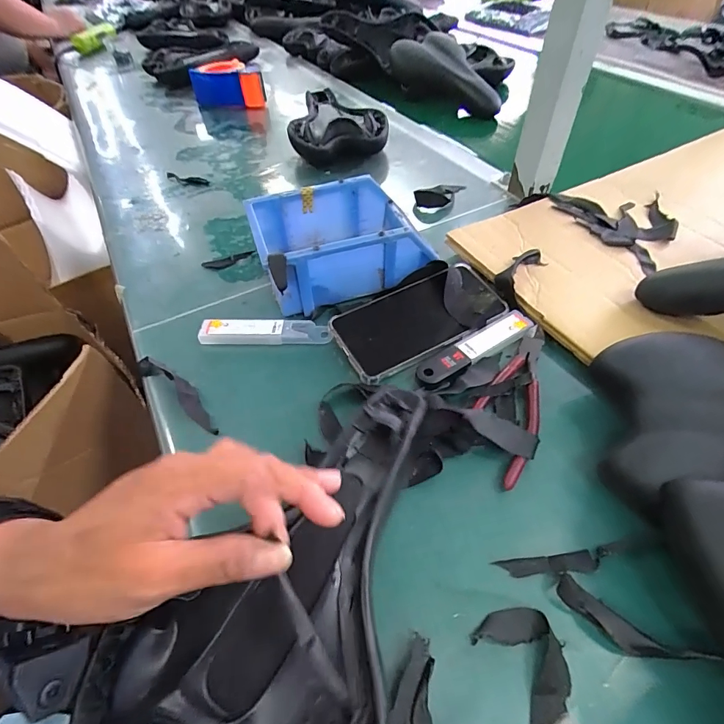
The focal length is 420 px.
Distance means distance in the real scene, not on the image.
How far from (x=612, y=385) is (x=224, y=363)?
0.33 metres

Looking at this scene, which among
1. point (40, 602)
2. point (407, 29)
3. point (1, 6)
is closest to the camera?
point (40, 602)

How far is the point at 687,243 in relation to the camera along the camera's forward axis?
0.47 meters

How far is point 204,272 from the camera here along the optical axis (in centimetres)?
48.8

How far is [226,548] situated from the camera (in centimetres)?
18.9

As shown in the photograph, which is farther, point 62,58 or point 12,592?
point 62,58

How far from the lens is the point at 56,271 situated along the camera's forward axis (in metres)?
0.87

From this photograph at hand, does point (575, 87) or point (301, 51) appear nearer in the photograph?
point (575, 87)

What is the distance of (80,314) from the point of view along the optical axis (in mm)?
745

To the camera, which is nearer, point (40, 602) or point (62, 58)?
point (40, 602)

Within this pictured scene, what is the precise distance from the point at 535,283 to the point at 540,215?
136 mm

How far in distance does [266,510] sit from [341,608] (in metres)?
0.08

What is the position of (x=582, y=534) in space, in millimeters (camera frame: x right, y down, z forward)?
(150, 117, 284)

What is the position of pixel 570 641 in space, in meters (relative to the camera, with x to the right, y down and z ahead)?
(0.122, 0.164, 0.246)

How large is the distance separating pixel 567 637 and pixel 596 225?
42.7 centimetres

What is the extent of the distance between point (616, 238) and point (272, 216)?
385 millimetres

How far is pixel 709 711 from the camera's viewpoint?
22.6 cm

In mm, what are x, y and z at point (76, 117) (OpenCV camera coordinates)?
(-610, -524, 898)

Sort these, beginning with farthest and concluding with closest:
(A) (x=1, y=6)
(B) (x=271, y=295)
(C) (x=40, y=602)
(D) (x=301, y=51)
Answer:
1. (A) (x=1, y=6)
2. (D) (x=301, y=51)
3. (B) (x=271, y=295)
4. (C) (x=40, y=602)

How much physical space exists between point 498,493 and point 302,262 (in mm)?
255

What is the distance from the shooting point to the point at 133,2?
4.353 feet

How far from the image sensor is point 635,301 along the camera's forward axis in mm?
405

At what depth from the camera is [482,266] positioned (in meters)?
0.45
